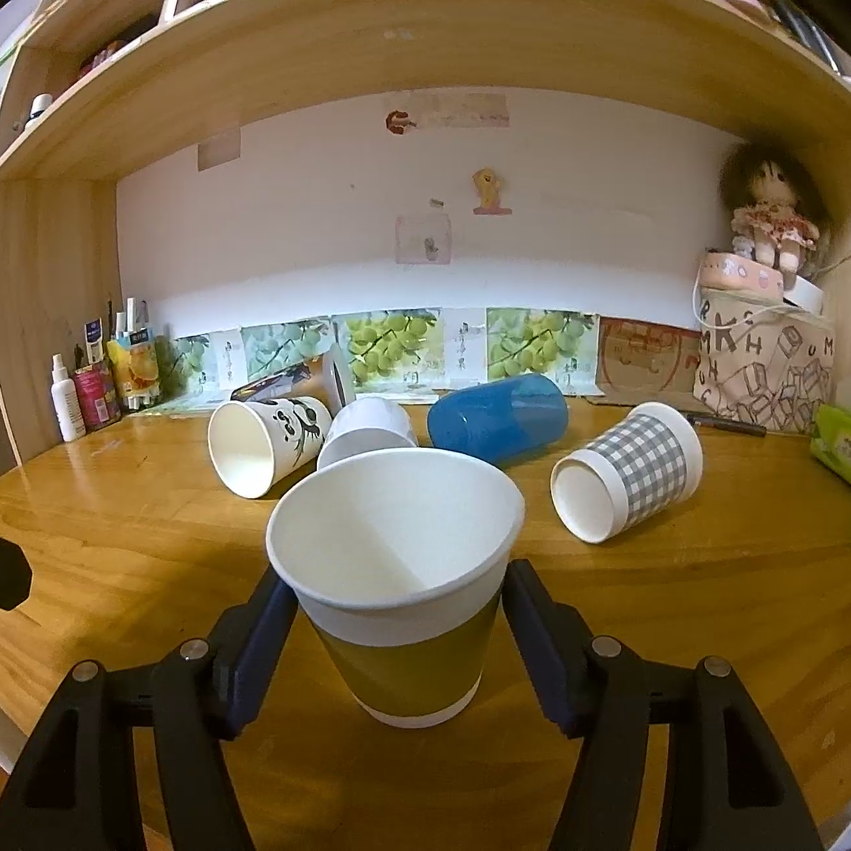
Applying a synthetic depth-of-field filter focused right near the lens, which would lose more detail, the white cup @ (x=258, y=441) or the tapered paper cup @ (x=393, y=544)? Answer: the white cup
In 'from the camera, the white cup @ (x=258, y=441) is on the ___ of the blue cup @ (x=498, y=421)', which option is incorrect, right or left? Answer: right
When the white cup @ (x=258, y=441) and the tapered paper cup @ (x=393, y=544) are slid together sideways, which edge of the white cup @ (x=258, y=441) makes contact, right or left? Answer: right
If the white cup @ (x=258, y=441) and the tapered paper cup @ (x=393, y=544) swapped places, would the white cup @ (x=258, y=441) end up closer to the camera than it is now? Answer: yes
